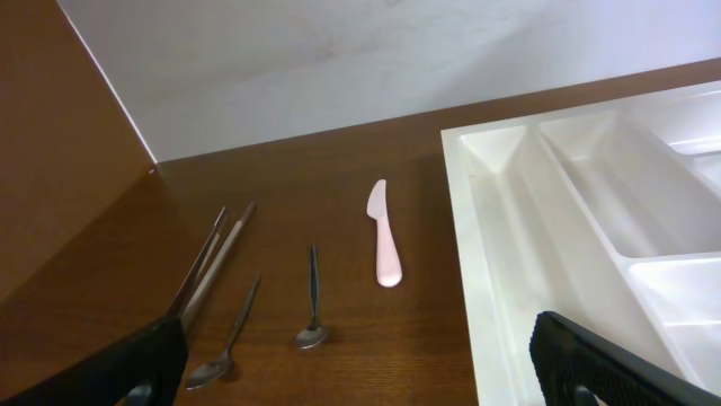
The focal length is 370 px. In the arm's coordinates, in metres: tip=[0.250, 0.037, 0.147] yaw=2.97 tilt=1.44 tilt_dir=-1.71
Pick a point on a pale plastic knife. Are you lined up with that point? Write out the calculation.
Pale plastic knife: at (383, 238)
Spot straight below the gripper: below the image
Error right in the image ≈ -0.014 m
Error up in the image ≈ 0.215 m
Image right, in the arm's axes = (cos(yaw), sin(yaw)) = (cos(2.97), sin(2.97)) = (-0.985, 0.171)
Image up, in the arm's axes = (-sin(yaw), cos(yaw)) = (-0.171, -0.985)
Move = error right * image right + error up * image up = -0.014 * (-0.985, 0.171) + 0.215 * (-0.171, -0.985) = (-0.023, -0.214) m
New position = tip + move = (0.250, 0.037) + (-0.023, -0.214) = (0.227, -0.177) m
Length of the move = sqrt((-0.023)^2 + (-0.214)^2) = 0.215 m
Lined up (within 0.02 m)? 0.215 >= 0.02, so no
